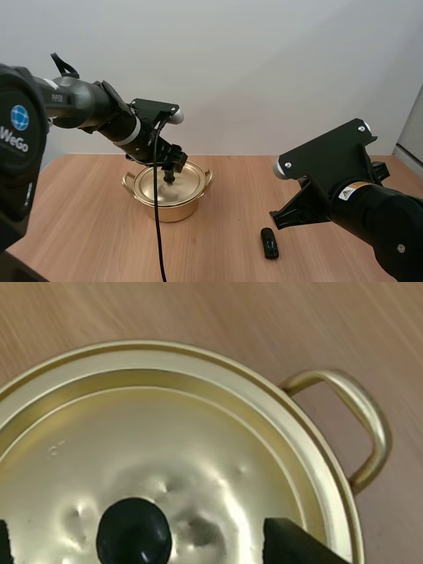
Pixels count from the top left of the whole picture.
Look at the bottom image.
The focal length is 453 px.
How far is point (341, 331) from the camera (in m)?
0.291
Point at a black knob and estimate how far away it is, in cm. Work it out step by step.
Position in the image: (132, 540)
Edges: (96, 539), (172, 539)
Apparent size = 172 − 96 = 76 px
Real size ≈ 2.7 cm
Distance = focal length × real size / apparent size = 453 × 2.7 / 76 = 16.1 cm
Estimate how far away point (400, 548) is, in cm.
24.7
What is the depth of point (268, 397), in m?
0.190
